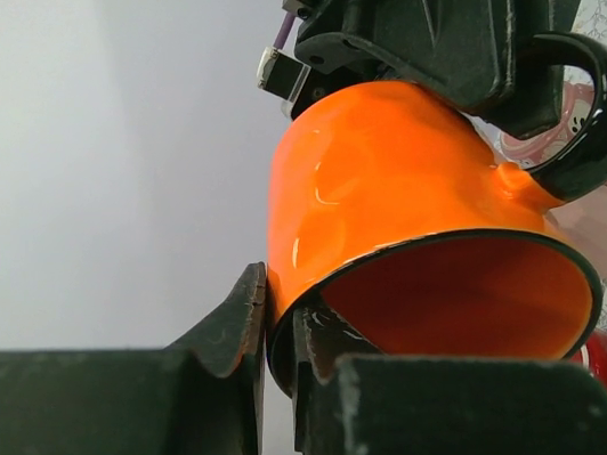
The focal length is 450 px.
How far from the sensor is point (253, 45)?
617mm

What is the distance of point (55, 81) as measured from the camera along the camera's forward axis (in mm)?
560

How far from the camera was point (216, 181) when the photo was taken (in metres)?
0.61

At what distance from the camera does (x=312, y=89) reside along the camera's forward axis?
24.9 cm

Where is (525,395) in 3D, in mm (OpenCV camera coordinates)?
(16, 12, 33)

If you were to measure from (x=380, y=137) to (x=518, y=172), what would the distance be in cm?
3.7

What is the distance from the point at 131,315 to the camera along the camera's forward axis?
22.77 inches

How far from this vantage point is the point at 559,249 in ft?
0.34

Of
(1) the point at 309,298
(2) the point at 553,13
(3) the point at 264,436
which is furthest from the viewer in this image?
(3) the point at 264,436

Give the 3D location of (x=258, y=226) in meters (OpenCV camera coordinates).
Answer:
(-0.063, -0.002, 0.621)

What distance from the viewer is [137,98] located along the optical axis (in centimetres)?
58.1

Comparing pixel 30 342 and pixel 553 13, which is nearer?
pixel 553 13

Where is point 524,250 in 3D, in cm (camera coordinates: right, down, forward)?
(6.4, 0.7, 13.1)

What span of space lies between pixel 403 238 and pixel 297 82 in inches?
7.07

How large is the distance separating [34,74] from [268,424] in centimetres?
56.8

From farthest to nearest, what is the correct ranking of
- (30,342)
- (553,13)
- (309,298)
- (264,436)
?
(264,436)
(30,342)
(553,13)
(309,298)

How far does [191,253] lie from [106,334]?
0.15 m

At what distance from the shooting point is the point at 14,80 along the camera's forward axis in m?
0.55

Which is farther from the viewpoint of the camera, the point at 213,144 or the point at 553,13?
the point at 213,144

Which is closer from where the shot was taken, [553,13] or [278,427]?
[553,13]

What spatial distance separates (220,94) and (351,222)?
547mm

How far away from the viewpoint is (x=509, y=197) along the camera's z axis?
0.352 ft
